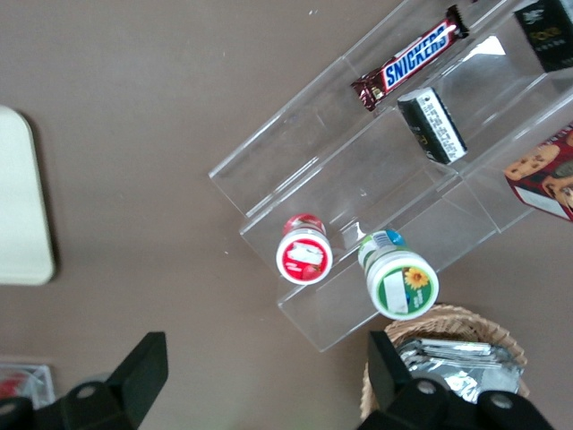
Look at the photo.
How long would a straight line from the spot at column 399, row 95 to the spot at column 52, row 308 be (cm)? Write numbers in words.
Sixty-two centimetres.

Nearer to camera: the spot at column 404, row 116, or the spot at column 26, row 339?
The spot at column 404, row 116.

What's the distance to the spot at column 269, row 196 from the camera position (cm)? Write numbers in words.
Fifty centimetres.

